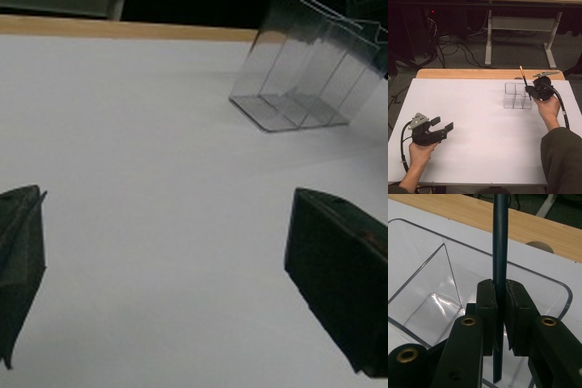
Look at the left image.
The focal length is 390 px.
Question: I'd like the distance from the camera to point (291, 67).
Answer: 336 millimeters

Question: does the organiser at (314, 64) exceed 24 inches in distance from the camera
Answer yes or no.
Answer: no

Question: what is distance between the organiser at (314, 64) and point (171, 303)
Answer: 230 millimeters

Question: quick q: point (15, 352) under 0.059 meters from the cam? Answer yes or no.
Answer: no

